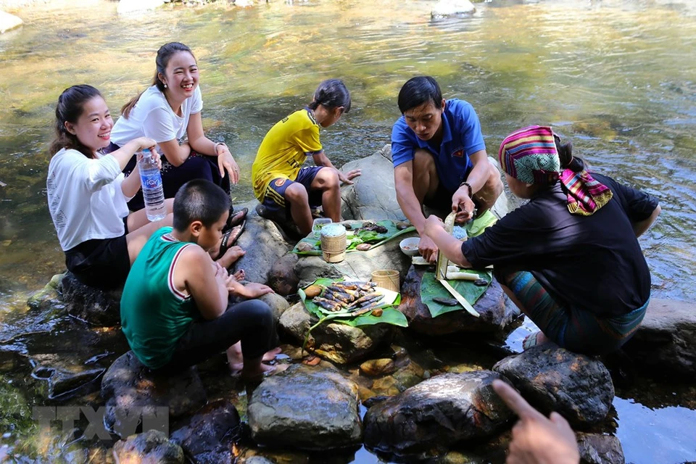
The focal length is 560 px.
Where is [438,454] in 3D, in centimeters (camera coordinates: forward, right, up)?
(292, 47, -116)

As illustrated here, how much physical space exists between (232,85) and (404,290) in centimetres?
787

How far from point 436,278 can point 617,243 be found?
133cm

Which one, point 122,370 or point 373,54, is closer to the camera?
point 122,370

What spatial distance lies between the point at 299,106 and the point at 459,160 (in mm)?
5243

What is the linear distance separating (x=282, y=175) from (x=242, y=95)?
18.5 ft

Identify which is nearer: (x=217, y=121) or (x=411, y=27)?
(x=217, y=121)

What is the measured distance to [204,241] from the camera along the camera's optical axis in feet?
10.4

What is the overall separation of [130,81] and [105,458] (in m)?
9.68

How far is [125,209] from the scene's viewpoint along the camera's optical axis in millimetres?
4211

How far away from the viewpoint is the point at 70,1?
21.7 metres

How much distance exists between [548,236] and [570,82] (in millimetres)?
7848

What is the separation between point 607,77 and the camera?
998 centimetres

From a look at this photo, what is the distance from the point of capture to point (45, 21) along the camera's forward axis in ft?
60.2

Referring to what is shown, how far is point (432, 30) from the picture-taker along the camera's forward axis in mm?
14688

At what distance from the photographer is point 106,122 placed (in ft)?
12.6

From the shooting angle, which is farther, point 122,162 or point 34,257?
point 34,257

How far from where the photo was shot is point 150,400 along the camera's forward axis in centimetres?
318

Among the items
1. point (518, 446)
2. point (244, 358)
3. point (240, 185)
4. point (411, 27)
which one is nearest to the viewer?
point (518, 446)

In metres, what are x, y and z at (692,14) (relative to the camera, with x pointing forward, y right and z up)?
(14.75, 9.06, 5.72)

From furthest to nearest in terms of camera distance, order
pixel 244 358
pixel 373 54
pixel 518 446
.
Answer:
pixel 373 54
pixel 244 358
pixel 518 446

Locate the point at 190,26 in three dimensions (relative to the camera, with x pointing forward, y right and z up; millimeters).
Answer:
(16500, -4645, 6055)

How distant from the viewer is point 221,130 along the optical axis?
8.20 m
